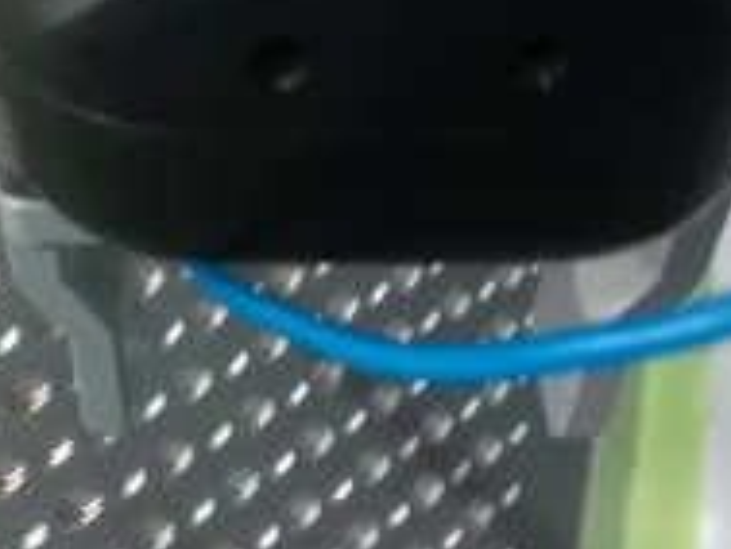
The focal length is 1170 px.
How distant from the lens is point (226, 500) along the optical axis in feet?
0.938

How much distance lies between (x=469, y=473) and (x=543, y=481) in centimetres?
3.0

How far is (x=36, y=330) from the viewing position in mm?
267

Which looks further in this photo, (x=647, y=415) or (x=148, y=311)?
(x=647, y=415)

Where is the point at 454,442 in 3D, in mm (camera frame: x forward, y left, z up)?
(340, -26, -49)

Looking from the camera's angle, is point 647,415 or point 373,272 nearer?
point 373,272

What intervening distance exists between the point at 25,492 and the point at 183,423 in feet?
0.150

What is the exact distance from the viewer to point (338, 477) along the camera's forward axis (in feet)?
1.017

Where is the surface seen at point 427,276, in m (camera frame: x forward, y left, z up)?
(0.353, -0.018, -0.001)

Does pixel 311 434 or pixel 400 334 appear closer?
pixel 311 434

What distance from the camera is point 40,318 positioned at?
0.879ft

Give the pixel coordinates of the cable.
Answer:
(508, 357)

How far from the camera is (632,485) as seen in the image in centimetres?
38.4

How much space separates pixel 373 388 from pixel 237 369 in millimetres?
45

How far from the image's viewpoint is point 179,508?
0.277 meters

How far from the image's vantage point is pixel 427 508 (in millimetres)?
327

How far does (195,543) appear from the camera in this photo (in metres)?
0.277

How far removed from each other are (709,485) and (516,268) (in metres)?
0.107
